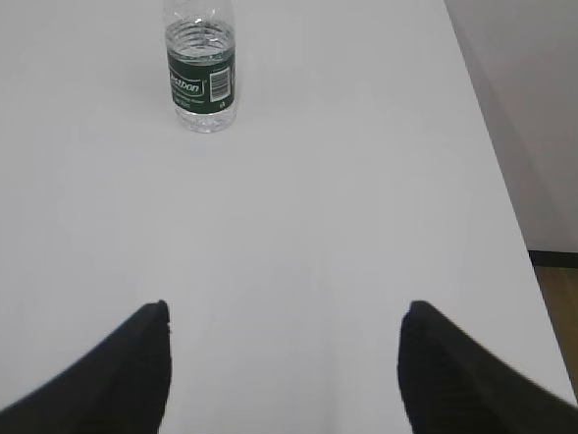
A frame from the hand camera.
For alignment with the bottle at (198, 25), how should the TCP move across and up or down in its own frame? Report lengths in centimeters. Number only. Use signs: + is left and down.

(6.2, -5.3)

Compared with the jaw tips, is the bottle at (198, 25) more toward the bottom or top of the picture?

top

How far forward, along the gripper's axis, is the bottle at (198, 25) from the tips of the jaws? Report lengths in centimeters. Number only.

32.9

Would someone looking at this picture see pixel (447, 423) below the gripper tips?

yes

